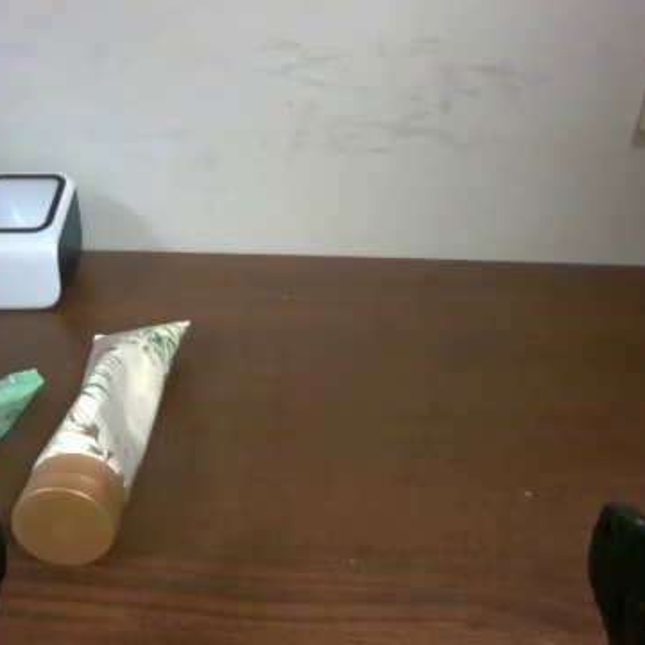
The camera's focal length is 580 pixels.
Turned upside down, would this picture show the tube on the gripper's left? no
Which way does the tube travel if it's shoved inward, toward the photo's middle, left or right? right
